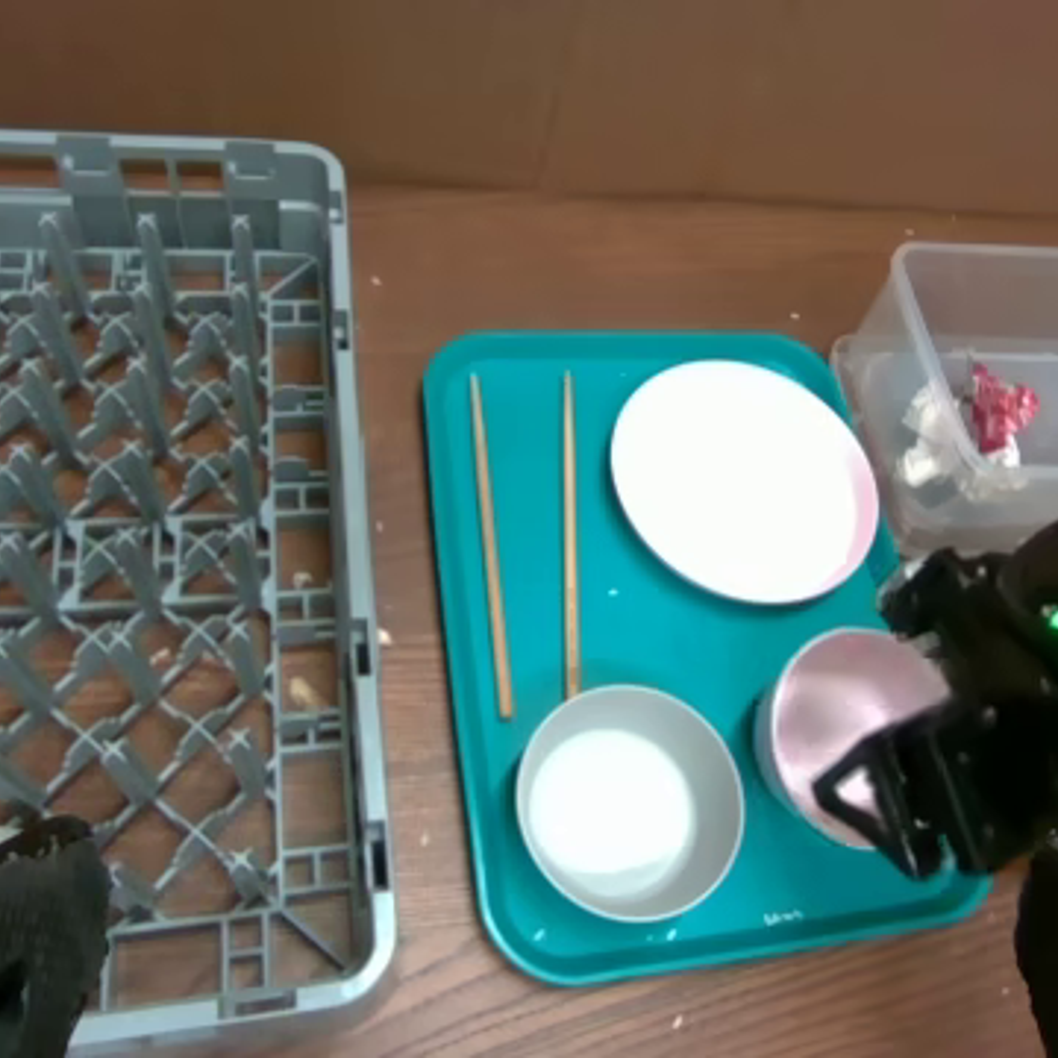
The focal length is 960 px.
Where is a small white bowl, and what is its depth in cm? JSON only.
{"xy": [633, 812], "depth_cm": 52.7}
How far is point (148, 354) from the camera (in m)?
0.58
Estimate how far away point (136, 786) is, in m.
0.45
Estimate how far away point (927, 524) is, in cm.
64.6
